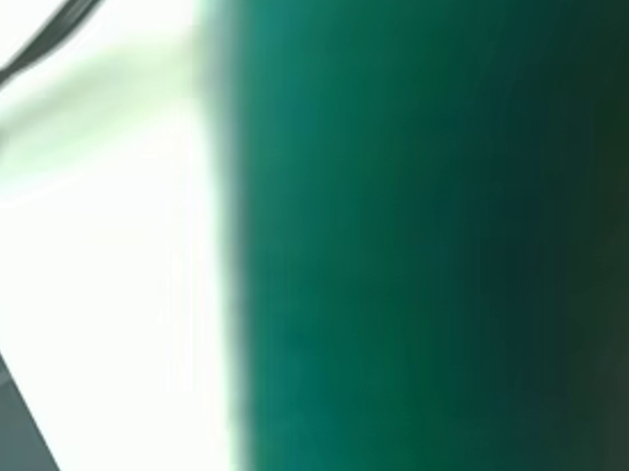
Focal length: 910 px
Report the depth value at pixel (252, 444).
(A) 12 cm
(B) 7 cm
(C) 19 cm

B

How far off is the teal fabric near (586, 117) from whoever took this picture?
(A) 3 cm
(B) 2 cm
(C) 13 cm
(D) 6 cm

D

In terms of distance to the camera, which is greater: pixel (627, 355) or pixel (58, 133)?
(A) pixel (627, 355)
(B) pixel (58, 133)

B

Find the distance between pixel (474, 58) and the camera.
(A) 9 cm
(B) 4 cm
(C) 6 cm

C

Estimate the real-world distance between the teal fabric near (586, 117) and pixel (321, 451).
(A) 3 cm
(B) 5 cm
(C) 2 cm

A

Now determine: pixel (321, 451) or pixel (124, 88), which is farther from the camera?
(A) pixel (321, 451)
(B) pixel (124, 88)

B

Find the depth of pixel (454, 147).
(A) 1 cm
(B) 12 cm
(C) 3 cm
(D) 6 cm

D

